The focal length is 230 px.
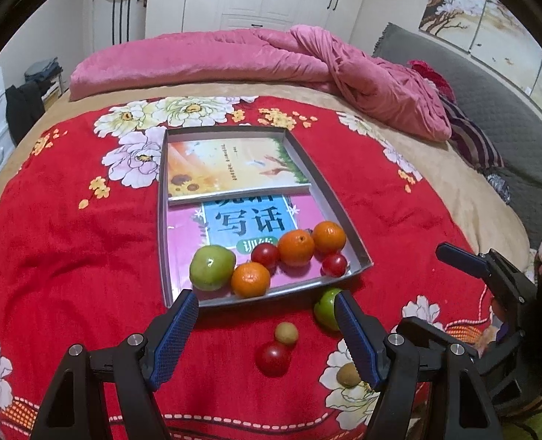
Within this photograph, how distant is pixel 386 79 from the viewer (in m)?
0.56

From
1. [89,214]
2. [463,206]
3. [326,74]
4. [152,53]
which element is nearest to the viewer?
[89,214]

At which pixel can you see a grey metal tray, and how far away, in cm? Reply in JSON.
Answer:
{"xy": [346, 216], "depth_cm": 29.0}

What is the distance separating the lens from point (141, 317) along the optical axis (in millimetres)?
181

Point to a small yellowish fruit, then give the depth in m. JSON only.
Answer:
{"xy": [287, 333], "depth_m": 0.198}

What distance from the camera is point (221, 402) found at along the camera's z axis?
0.497ft

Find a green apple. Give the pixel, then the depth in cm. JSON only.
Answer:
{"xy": [212, 262], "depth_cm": 19.8}

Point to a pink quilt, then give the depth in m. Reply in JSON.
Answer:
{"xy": [235, 54], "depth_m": 0.605}

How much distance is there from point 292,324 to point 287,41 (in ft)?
3.81

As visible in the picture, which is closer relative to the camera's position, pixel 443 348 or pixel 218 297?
pixel 443 348

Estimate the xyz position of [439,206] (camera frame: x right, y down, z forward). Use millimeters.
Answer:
(367, -34, 396)

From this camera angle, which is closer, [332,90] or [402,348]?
[402,348]

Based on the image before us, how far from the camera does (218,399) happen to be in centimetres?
15.3

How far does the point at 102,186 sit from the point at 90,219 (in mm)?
60

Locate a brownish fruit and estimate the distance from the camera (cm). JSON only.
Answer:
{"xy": [348, 376], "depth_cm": 17.8}

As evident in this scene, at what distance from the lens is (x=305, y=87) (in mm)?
749

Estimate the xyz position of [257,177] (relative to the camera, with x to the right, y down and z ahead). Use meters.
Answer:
(-0.019, -0.061, 0.327)

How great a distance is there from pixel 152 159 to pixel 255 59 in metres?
0.55

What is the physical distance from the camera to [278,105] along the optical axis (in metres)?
0.51

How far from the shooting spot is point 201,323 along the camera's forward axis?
0.20 metres

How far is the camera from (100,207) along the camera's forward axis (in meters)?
0.24

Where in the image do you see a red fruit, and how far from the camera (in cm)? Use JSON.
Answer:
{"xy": [273, 357], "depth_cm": 17.8}

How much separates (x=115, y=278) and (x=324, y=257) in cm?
24.9
